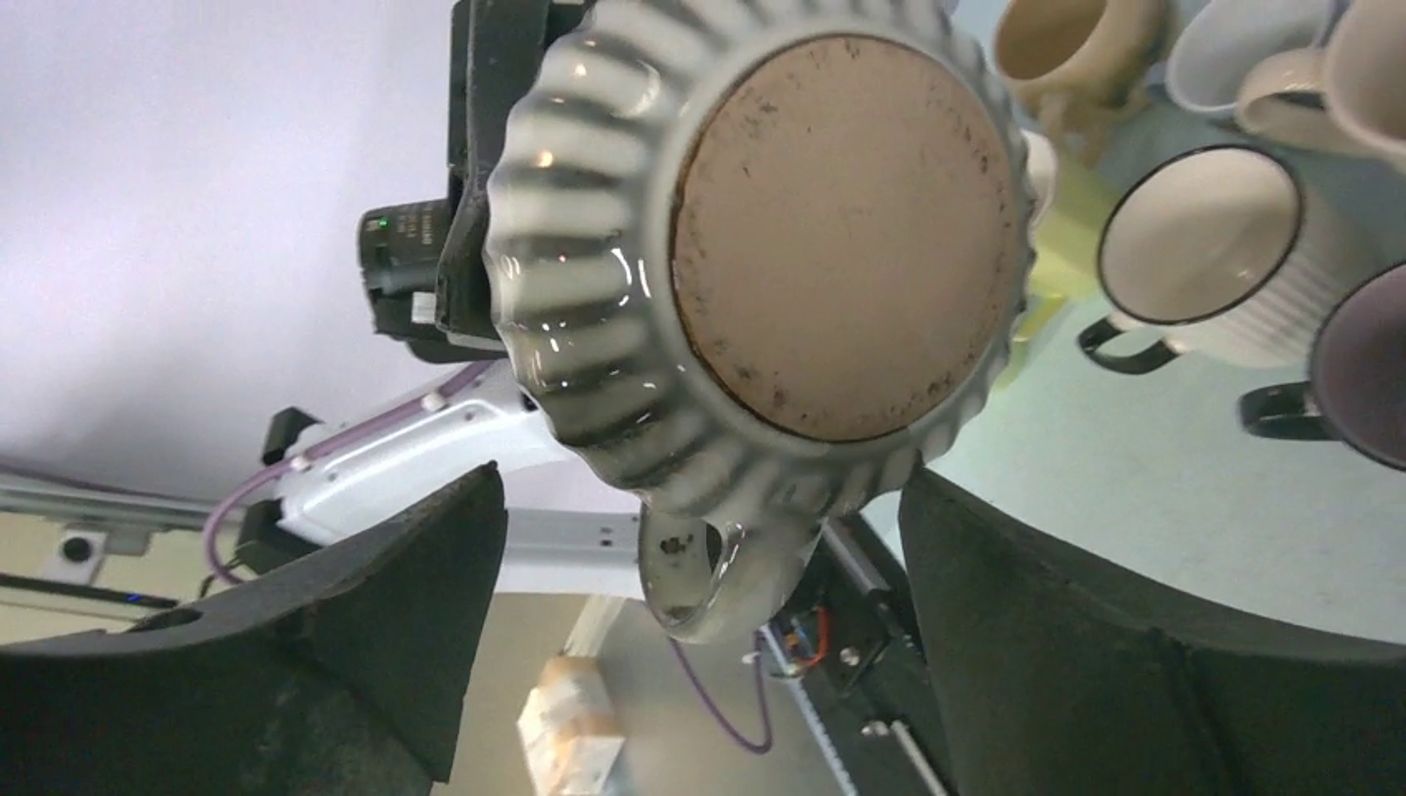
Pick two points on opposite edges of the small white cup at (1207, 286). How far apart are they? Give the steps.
Physical size ≈ 12.3 cm
Edge pixels: (1136, 373), (1297, 177)
Size in pixels = √((1297 − 1136)² + (373 − 177)²) = 254 px
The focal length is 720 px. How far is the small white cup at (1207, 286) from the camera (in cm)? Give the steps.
Depth = focal length × physical size ÷ size in pixels = 720 × 12.3 ÷ 254 = 34.9 cm
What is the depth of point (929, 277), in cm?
11.6
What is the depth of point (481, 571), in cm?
13.1
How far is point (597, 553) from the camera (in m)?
0.51
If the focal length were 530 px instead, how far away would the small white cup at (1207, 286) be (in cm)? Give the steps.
Depth = focal length × physical size ÷ size in pixels = 530 × 12.3 ÷ 254 = 25.7 cm
